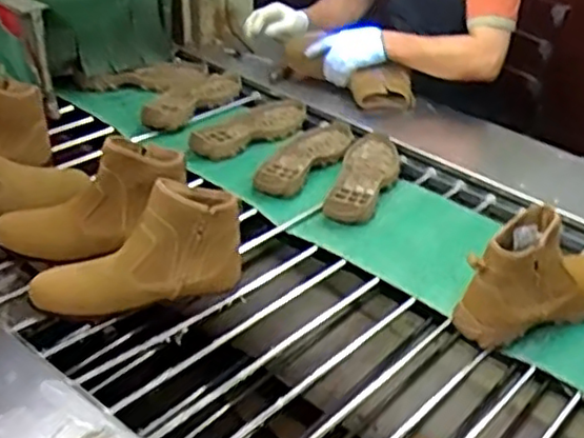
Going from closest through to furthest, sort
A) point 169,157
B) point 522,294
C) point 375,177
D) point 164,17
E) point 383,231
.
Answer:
point 522,294, point 169,157, point 383,231, point 375,177, point 164,17

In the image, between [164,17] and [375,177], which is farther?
[164,17]

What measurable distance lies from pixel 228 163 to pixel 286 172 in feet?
0.390

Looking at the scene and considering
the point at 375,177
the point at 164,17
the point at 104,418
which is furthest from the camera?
the point at 164,17

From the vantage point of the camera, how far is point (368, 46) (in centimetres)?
155.5

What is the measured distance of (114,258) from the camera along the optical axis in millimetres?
1002

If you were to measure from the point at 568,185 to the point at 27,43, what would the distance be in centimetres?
107.6

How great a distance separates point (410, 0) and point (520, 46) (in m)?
0.330

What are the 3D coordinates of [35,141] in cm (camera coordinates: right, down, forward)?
(-43.2, -13.0, 125.8)

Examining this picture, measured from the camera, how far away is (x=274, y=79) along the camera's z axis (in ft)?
5.299

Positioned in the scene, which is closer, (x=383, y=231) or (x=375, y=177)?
(x=383, y=231)

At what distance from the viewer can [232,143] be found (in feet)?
4.618

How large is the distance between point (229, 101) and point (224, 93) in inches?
1.08

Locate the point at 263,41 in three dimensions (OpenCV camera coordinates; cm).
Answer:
(-6.3, -41.8, 169.4)

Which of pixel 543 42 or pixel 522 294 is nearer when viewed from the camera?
pixel 522 294

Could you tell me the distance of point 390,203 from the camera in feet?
4.119

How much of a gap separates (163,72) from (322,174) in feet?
1.653

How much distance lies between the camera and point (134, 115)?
1.537 m

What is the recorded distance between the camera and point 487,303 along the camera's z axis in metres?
0.961

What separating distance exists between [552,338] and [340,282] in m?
0.348

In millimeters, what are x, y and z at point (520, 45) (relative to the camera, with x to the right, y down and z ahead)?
(611, -463, 1832)

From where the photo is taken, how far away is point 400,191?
4.216 feet

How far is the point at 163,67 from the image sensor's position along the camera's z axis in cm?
163.0
